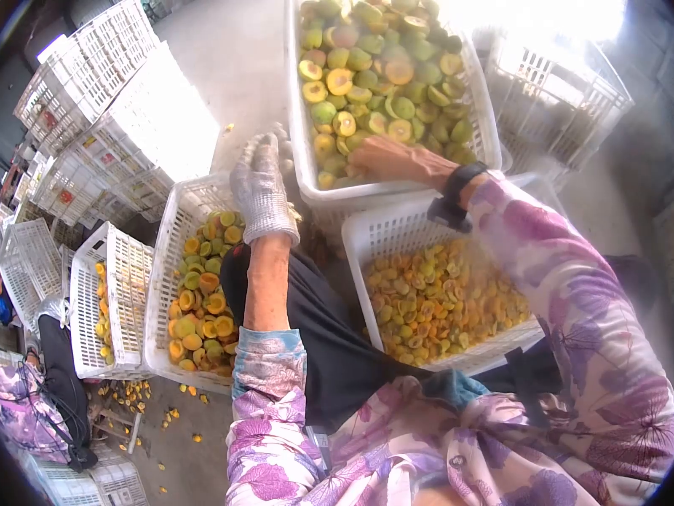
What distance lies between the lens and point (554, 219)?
7.67 inches

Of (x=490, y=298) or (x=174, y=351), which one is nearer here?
(x=174, y=351)

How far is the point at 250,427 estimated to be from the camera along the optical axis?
221mm

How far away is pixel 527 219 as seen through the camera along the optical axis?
220mm

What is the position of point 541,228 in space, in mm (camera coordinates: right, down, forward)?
(209, -23, 203)

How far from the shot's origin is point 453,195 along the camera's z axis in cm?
30.9

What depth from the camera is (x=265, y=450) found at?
0.195 m

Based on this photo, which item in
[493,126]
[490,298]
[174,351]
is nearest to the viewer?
[493,126]

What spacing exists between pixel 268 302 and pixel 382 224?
0.330 metres

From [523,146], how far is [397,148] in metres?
0.422

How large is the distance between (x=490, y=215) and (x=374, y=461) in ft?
0.998

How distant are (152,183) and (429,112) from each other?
87.7cm

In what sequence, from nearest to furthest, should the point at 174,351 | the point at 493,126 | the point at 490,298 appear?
the point at 493,126 → the point at 174,351 → the point at 490,298

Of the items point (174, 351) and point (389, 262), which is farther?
point (389, 262)

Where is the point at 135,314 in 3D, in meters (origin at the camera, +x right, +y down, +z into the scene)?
(-0.645, 0.202, 0.625)

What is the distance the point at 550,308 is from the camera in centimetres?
17.8

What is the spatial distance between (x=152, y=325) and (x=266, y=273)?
1.606 ft

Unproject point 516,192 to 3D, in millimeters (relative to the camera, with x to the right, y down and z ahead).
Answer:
(211, -69, 245)

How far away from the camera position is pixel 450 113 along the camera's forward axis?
41.3 cm

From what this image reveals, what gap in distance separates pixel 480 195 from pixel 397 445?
11.88 inches

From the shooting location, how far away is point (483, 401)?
0.271 meters

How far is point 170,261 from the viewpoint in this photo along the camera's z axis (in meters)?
0.588
